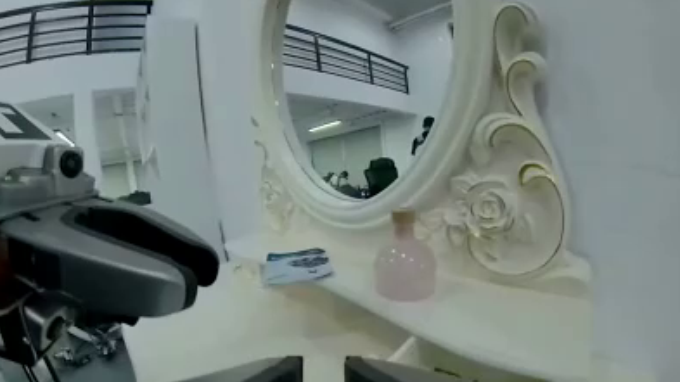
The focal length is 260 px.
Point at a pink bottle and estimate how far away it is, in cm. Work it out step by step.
Position in the image: (405, 260)
Opposite edges: (404, 210), (404, 299)
Apparent span = 299 − 210 = 89 px
Real span ≈ 10.6 cm
Depth = focal length × real span / apparent span = 260 × 10.6 / 89 = 31.0 cm
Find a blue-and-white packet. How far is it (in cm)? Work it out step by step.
Position in the image: (296, 265)
Opposite edges: (262, 270), (331, 263)
Apparent span = √((331 − 262)² + (270 − 263)²) = 69 px
Real span ≈ 11.8 cm
Depth = focal length × real span / apparent span = 260 × 11.8 / 69 = 44.5 cm
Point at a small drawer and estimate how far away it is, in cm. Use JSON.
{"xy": [462, 369], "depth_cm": 20.7}
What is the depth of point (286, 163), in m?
0.585
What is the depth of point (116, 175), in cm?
316.2
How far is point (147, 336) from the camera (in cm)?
42.3
